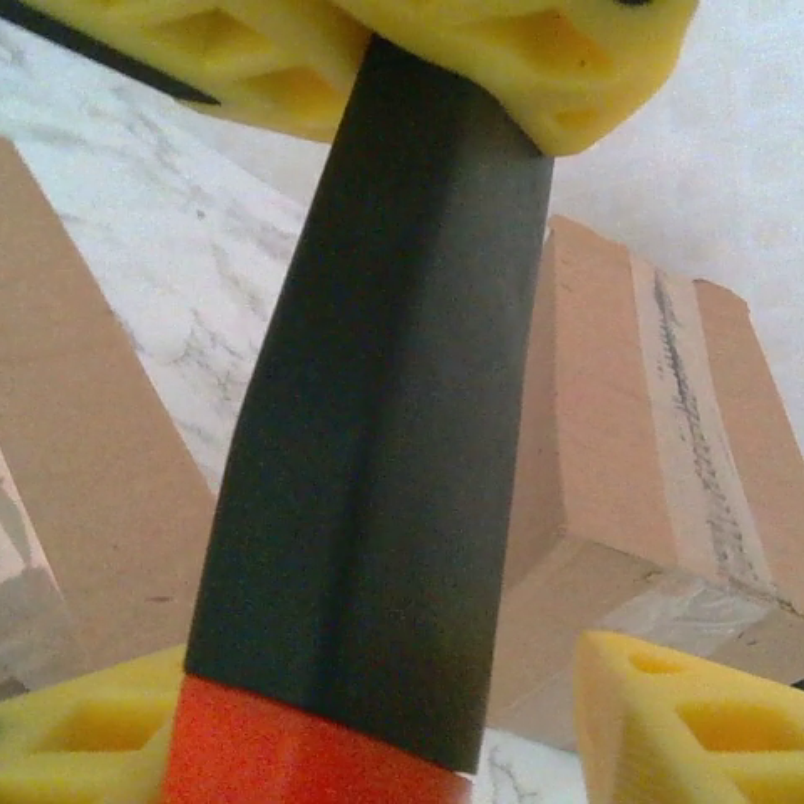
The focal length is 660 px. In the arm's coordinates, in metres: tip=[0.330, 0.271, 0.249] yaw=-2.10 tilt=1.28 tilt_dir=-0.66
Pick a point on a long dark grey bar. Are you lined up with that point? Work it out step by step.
Long dark grey bar: pixel (376, 387)
Spot straight below the gripper: (300, 801)
Error right in the image ≈ -0.025 m (measured parallel to the ground, though from here the point appears right of the landing spot)
Error up in the image ≈ -0.004 m
Image right, in the arm's axes = (cos(yaw), sin(yaw)) = (cos(-2.10), sin(-2.10)) = (-0.505, -0.863)
Image up, in the arm's axes = (-sin(yaw), cos(yaw)) = (0.863, -0.505)
Move = error right * image right + error up * image up = -0.025 * (-0.505, -0.863) + (-0.004) * (0.863, -0.505) = (0.009, 0.024) m
Target = tip + move = (0.330, 0.271) + (0.009, 0.024) = (0.339, 0.295) m
Distance to move = sqrt(0.009^2 + 0.024^2) = 0.026 m
Lined up (within 0.02 m)? 0.026 >= 0.02, so no
